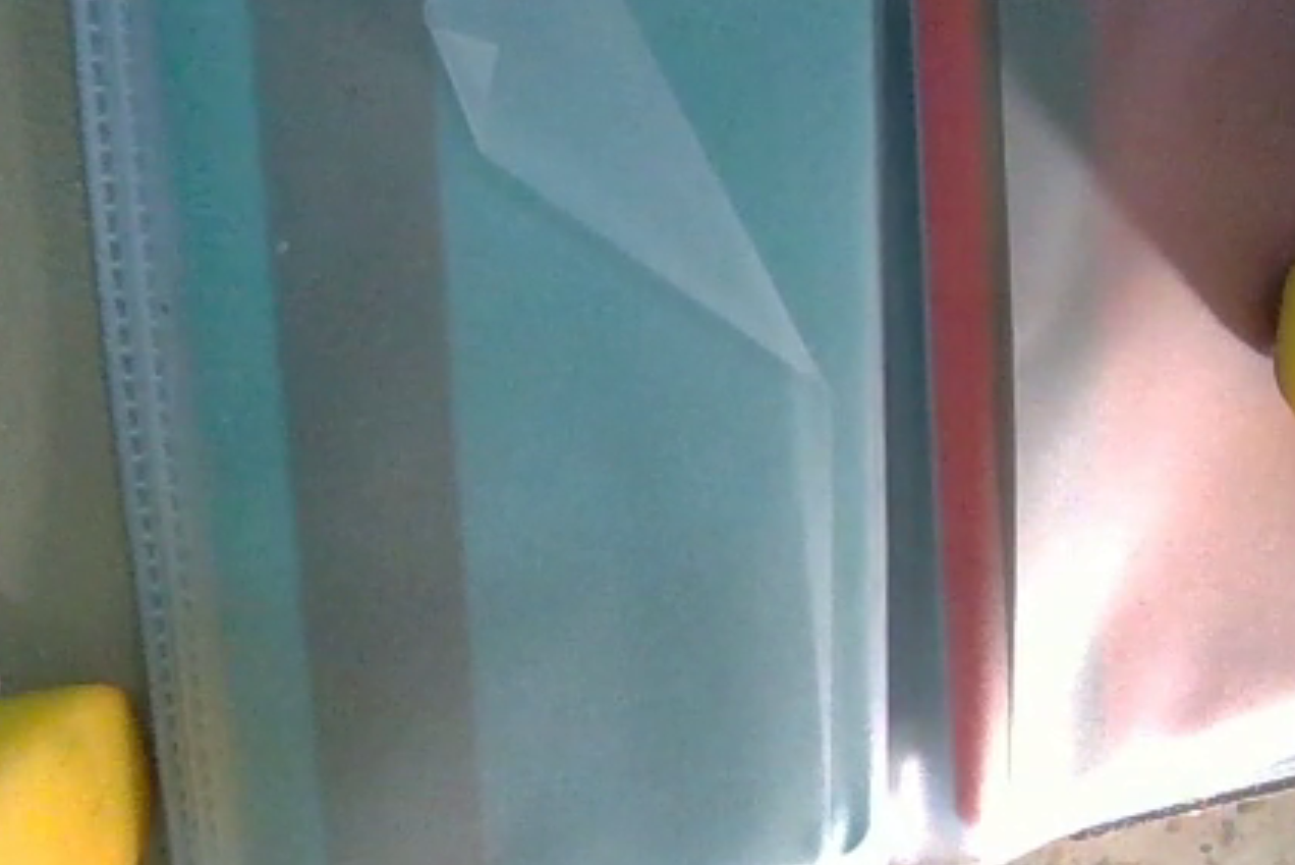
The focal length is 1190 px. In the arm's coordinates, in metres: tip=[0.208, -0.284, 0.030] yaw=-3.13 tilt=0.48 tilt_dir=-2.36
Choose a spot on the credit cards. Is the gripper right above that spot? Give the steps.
Credit cards: at (621, 603)
Going straight down, the gripper lands at: (686, 706)
Offset right in the image ≈ -0.006 m
Offset up in the image ≈ 0.010 m
Image right, in the arm's axes = (cos(yaw), sin(yaw)) = (cos(-3.13), sin(-3.13)) = (-1.000, -0.012)
Image up, in the arm's axes = (-sin(yaw), cos(yaw)) = (0.012, -1.000)
Move = offset right · image right + offset up · image up = -0.006 · (-1.000, -0.012) + 0.010 · (0.012, -1.000) = (0.006, -0.010) m
New position = tip + move = (0.208, -0.284) + (0.006, -0.010) = (0.214, -0.294) m
Distance to move = √(0.006² + (-0.010)²) = 0.012 m
Lined up (within 0.02 m)? 0.012 < 0.02, so yes
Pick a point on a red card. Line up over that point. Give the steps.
Red card: at (1201, 175)
Going straight down, the gripper lands at: (686, 706)
Offset right in the image ≈ 0.050 m
Offset up in the image ≈ 0.045 m
Image right, in the arm's axes = (cos(yaw), sin(yaw)) = (cos(-3.13), sin(-3.13)) = (-1.000, -0.012)
Image up, in the arm's axes = (-sin(yaw), cos(yaw)) = (0.012, -1.000)
Move = offset right · image right + offset up · image up = 0.050 · (-1.000, -0.012) + 0.045 · (0.012, -1.000) = (-0.049, -0.046) m
New position = tip + move = (0.208, -0.284) + (-0.049, -0.046) = (0.159, -0.330) m
Distance to move = √((-0.049)² + (-0.046)²) = 0.067 m
Lined up to begin with (within 0.02 m)? 0.067 ≥ 0.02, so no
